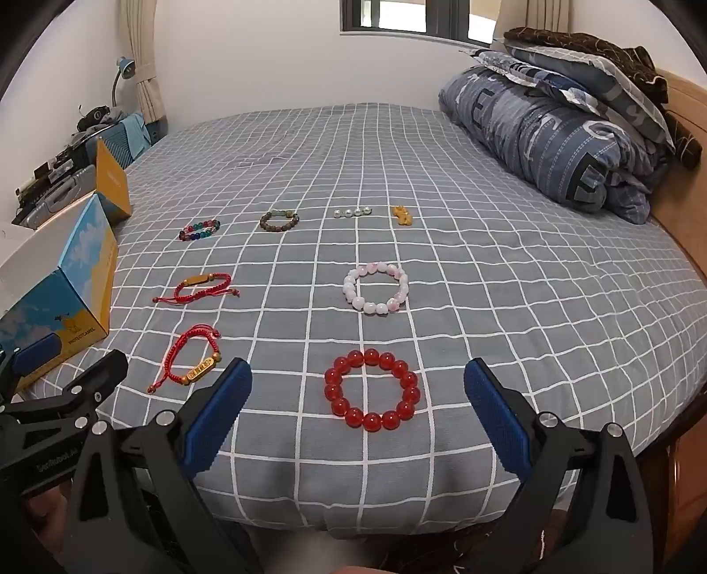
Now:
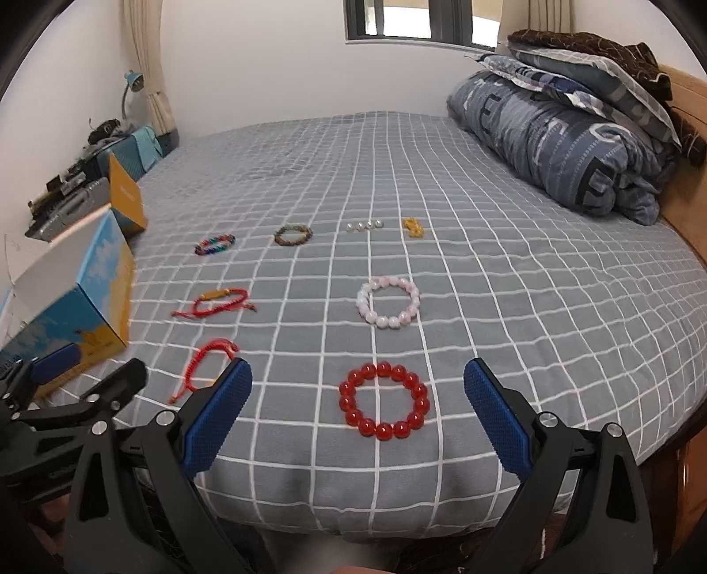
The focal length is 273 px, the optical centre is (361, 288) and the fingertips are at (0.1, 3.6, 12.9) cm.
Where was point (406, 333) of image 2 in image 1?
[395, 320]
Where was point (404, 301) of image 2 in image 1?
[392, 287]
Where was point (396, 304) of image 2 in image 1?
[384, 290]
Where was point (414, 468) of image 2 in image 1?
[405, 461]
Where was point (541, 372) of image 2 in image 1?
[533, 363]
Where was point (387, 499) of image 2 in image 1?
[376, 494]
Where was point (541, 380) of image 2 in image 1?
[534, 370]
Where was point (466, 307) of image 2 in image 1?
[456, 295]
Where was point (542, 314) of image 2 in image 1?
[533, 304]
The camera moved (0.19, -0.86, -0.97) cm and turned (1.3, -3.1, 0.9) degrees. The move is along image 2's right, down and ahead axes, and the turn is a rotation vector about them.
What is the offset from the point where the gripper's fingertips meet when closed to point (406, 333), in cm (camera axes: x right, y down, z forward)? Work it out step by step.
In image 1: (395, 320)
Lens distortion: small
With the camera's turn undone = (395, 320) rotated by (-1.3, 3.1, -0.9) degrees = (411, 326)
Shift in y = 326 - 333 = -7 px, too small to triangulate
Depth ~ 26.3 cm
Right of the camera ~ 4.5 cm
Down from the camera ~ 4.4 cm
From the fingertips = (right, down, depth) - fingertips = (4.5, 4.4, 26.3) - (0.1, 3.6, 12.9) = (4.4, 0.8, 13.4) cm
Is that point where the fingertips would close? no
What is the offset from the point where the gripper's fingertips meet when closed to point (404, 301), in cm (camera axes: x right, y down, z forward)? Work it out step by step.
In image 1: (392, 287)
Lens distortion: small
With the camera's turn undone = (392, 287) rotated by (-1.3, 3.1, -0.9) degrees = (407, 293)
Shift in y = 293 - 301 = -8 px, too small to triangulate
Depth ~ 29.5 cm
Right of the camera = (x - centre x) * depth / focal length = (404 - 361) * 29.5 / 273 = 4.6 cm
Down from the camera = (y - centre y) * depth / focal length = (301 - 288) * 29.5 / 273 = 1.4 cm
From the fingertips = (right, down, depth) - fingertips = (4.6, 1.4, 29.5) - (0.1, 3.6, 12.9) = (4.5, -2.2, 16.6) cm
Is that point where the fingertips would close? no
